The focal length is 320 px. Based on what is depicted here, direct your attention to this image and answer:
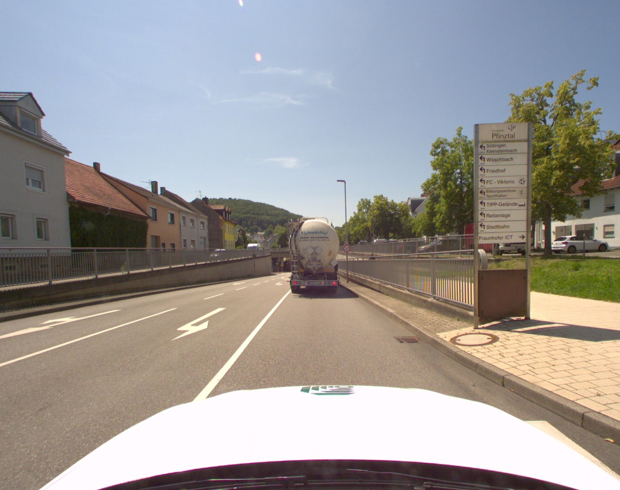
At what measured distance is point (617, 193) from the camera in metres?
28.1

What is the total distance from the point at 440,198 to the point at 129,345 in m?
25.8

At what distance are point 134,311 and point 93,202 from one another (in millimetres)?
17805

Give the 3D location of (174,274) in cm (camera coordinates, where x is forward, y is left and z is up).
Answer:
(2249, 920, -205)

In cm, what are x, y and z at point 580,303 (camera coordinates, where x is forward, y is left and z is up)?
(708, -616, -130)

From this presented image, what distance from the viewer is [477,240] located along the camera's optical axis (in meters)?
5.94

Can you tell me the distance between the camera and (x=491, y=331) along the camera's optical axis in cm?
549

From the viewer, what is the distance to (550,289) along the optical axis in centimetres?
920

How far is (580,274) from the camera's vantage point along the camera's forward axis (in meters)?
10.0

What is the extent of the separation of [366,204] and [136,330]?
50.4 meters

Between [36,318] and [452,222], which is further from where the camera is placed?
[452,222]

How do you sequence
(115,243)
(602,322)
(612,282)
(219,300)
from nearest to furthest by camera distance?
(602,322), (612,282), (219,300), (115,243)

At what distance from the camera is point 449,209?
78.7ft

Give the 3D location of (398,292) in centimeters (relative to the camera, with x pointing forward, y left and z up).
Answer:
(1182, -329, -176)

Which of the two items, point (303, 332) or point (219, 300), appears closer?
point (303, 332)

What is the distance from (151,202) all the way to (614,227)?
44101 millimetres

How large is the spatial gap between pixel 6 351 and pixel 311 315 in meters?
6.51

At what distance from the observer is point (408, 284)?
36.6 feet

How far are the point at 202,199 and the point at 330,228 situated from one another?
57.5 meters

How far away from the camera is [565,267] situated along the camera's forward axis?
11856 millimetres

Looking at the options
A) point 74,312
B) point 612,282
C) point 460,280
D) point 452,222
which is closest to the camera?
point 460,280

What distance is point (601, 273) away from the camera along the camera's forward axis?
10.00 m

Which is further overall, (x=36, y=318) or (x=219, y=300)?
(x=219, y=300)
